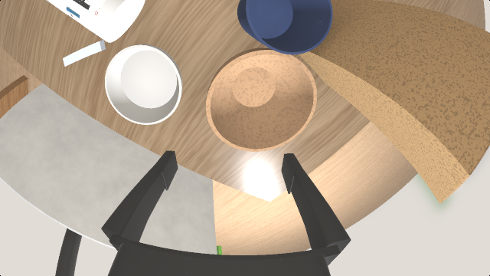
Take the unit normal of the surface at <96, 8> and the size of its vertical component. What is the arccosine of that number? 1 degree.
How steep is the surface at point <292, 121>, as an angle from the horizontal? 78 degrees.
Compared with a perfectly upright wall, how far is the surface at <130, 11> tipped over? 0 degrees.
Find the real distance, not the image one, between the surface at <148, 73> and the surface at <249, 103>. 127mm.
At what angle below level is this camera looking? 51 degrees.
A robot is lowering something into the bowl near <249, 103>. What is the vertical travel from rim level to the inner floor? 51mm.
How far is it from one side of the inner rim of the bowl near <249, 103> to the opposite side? 102mm.
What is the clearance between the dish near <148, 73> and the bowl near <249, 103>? 29mm.
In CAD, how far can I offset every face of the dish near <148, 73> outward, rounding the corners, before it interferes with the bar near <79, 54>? 27mm.
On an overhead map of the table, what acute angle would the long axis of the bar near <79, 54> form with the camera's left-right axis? 0 degrees.
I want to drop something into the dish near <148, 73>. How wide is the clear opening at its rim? 86mm.
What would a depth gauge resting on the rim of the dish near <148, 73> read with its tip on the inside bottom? 23mm.
